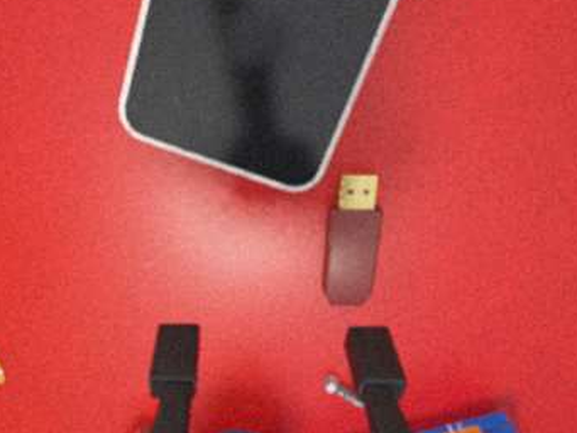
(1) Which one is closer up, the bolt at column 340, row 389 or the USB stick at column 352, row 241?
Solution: the USB stick
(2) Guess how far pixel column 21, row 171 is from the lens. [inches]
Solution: approx. 6.3 inches
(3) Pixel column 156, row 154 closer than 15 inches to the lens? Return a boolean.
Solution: true
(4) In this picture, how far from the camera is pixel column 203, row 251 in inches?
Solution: approx. 6.9 inches
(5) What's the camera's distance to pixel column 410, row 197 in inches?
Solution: approx. 6.8 inches
